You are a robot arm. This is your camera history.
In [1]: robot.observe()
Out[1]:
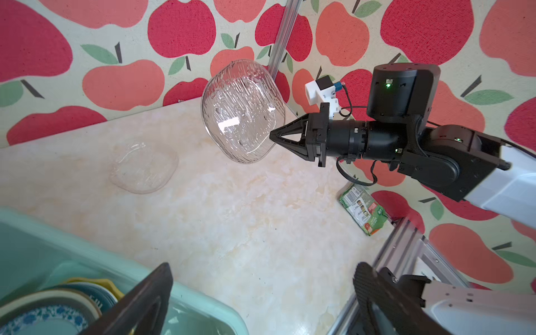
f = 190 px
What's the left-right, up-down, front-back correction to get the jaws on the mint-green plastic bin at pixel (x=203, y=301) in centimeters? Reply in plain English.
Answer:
Move the gripper 6.9cm to the left, 14.4cm down and 6.7cm forward.
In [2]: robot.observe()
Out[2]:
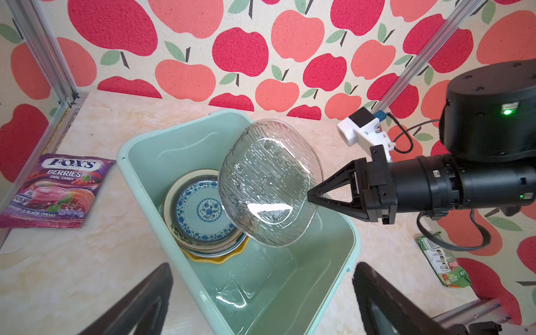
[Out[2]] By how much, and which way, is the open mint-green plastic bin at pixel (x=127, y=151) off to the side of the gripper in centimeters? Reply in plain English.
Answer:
About 20.1cm to the left, I think.
